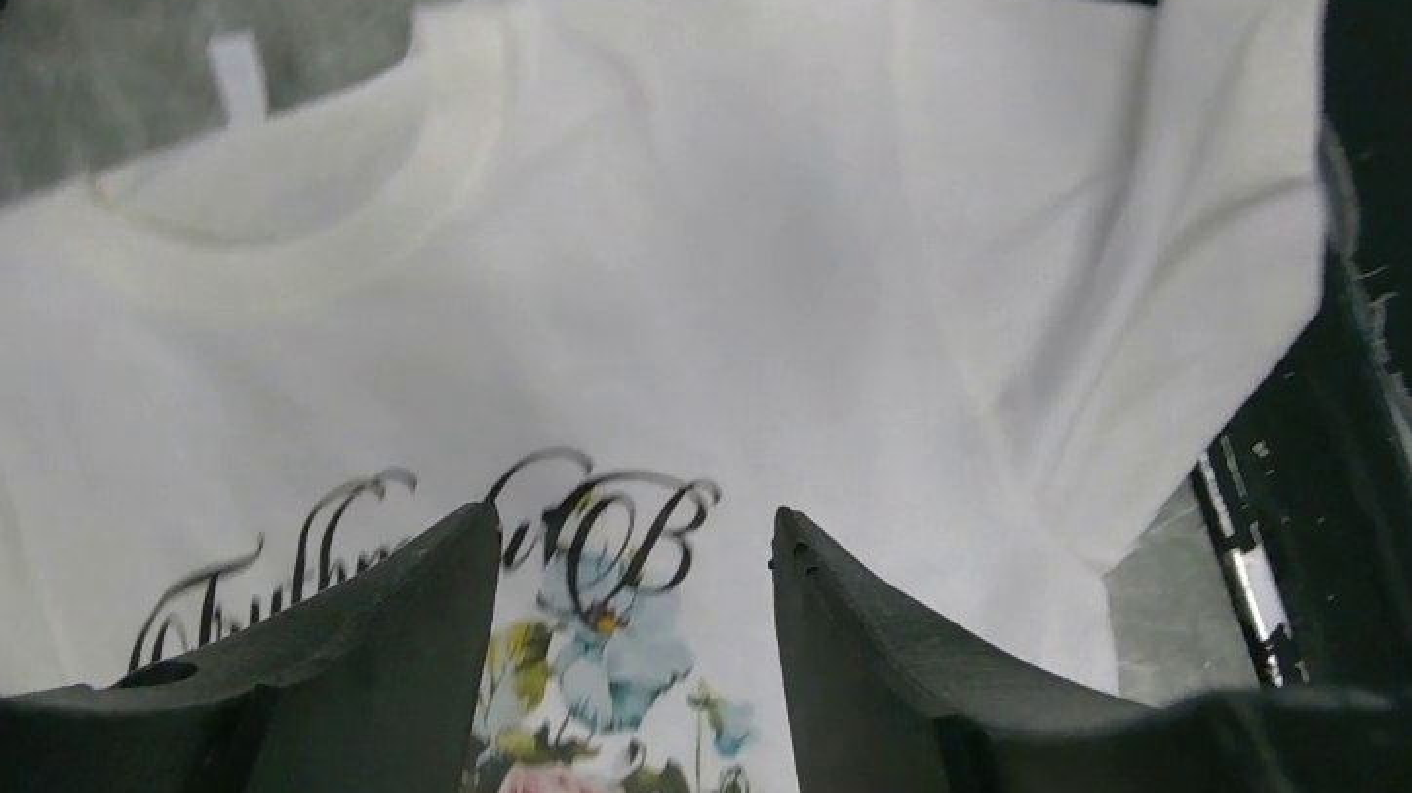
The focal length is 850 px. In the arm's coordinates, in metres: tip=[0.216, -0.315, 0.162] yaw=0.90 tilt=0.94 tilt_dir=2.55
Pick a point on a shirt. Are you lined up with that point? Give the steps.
Shirt: at (720, 256)
Spot straight below the gripper: (700, 497)
Offset right in the image: about 0.007 m
Offset up in the image: about 0.085 m
Image right, in the arm's axes = (cos(yaw), sin(yaw)) = (cos(0.90), sin(0.90)) = (0.622, 0.783)
Image up, in the arm's axes = (-sin(yaw), cos(yaw)) = (-0.783, 0.622)
Move = offset right * image right + offset up * image up = 0.007 * (0.622, 0.783) + 0.085 * (-0.783, 0.622) = (-0.062, 0.058) m
Goal = tip + move = (0.216, -0.315) + (-0.062, 0.058) = (0.154, -0.257) m
Distance to move = sqrt((-0.062)^2 + 0.058^2) = 0.085 m
Lined up (within 0.02 m)? 0.085 >= 0.02, so no
